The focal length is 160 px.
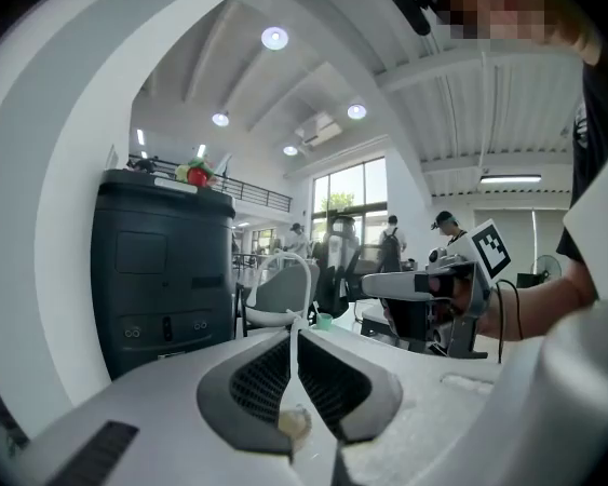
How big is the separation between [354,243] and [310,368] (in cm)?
149.0

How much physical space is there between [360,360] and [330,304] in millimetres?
1341

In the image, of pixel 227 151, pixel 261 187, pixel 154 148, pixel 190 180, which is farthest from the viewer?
pixel 261 187

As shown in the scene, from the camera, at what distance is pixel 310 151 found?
627.8cm

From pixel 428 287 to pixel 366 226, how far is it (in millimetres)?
5579

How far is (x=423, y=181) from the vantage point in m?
2.790

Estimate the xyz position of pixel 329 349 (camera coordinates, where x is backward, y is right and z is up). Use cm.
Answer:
(-7.9, 1.5, -5.8)

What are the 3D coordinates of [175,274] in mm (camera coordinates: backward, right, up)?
(-434, -413, -102)

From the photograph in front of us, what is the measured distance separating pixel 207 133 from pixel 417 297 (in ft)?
22.587

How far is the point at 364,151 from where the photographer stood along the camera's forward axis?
4996 mm

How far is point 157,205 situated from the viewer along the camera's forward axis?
0.390 m

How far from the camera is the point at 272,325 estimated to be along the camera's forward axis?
87.3cm

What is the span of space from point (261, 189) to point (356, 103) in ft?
15.531

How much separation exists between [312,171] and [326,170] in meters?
0.631

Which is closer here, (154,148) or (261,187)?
(154,148)

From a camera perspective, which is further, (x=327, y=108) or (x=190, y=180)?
(x=327, y=108)

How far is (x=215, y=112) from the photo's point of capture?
4.373 m

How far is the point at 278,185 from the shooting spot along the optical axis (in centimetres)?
718.1

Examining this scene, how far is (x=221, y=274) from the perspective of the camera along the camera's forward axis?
1.888 ft

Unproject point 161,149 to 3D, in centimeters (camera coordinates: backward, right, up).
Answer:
(-388.7, -466.2, 316.4)

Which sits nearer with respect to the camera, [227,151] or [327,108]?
[327,108]

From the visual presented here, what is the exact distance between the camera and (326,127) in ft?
16.740

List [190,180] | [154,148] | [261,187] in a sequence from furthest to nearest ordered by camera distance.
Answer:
[261,187]
[154,148]
[190,180]
